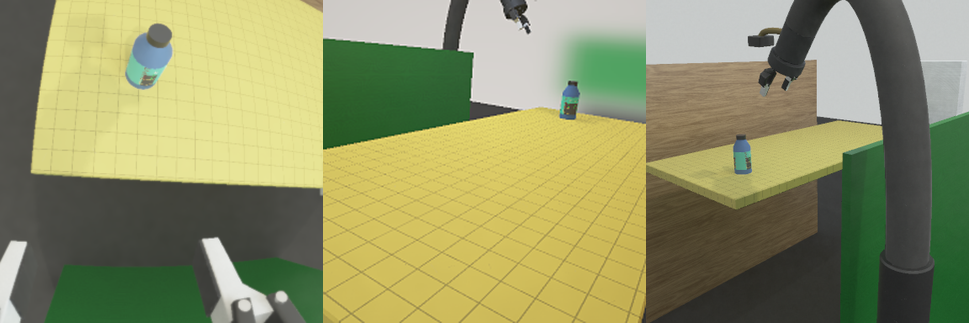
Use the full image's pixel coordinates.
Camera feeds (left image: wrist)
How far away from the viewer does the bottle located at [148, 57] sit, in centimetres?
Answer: 30.7 cm.
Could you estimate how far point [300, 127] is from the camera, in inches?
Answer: 19.0 in.
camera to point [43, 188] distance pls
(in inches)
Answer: 39.6 in.
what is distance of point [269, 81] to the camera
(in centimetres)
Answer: 47.2 cm.
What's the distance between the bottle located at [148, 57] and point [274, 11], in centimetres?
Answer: 43.6 cm.
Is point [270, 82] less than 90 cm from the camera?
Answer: Yes.
